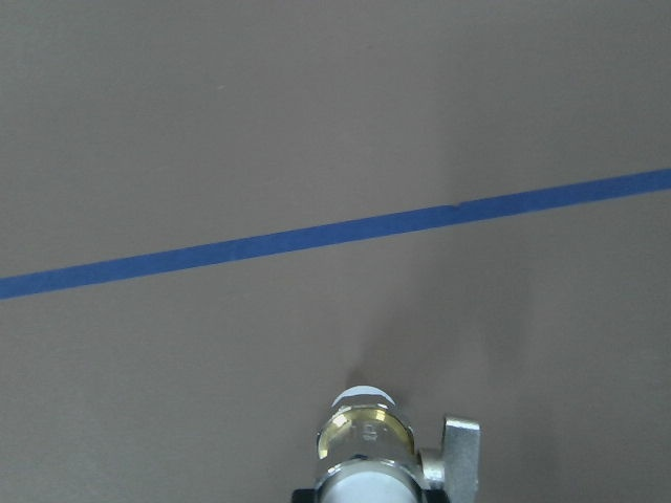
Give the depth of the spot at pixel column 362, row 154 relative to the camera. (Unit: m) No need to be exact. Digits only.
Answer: 0.23
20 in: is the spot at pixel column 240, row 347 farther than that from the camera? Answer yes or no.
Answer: No
